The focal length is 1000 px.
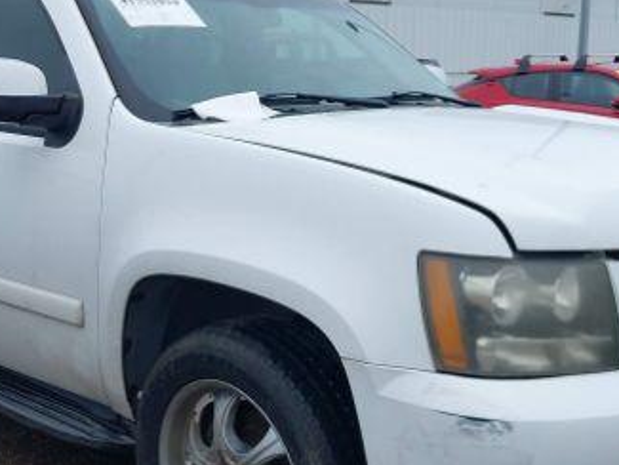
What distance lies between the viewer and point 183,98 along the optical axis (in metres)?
3.08

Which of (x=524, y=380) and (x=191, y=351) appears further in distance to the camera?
(x=191, y=351)

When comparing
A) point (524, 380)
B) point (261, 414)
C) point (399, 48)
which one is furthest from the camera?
point (399, 48)

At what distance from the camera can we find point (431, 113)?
3.32 meters

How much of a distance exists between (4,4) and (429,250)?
2053mm

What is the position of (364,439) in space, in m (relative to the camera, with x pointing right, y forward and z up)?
(0.13, 2.31, -0.48)

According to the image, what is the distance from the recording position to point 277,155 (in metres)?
2.56

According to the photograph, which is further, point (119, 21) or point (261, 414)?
point (119, 21)

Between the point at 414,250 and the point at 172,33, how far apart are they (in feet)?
4.75

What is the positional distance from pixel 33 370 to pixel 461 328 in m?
1.71

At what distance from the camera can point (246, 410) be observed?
9.05 ft

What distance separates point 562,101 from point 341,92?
28.8ft

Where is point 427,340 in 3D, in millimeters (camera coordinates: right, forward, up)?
(261, 2219, -238)

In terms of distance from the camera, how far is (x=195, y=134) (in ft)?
9.07

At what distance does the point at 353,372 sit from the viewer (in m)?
2.31

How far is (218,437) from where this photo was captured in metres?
2.72

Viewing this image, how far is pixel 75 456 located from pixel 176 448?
1.30m

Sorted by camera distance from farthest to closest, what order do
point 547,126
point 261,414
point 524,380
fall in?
point 547,126, point 261,414, point 524,380

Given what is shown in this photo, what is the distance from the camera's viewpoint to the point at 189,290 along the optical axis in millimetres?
2916

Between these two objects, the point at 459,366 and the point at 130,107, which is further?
the point at 130,107

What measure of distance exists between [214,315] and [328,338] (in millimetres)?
674

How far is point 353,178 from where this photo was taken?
93.6 inches

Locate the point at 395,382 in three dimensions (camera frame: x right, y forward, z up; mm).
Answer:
(191, 2238, -334)
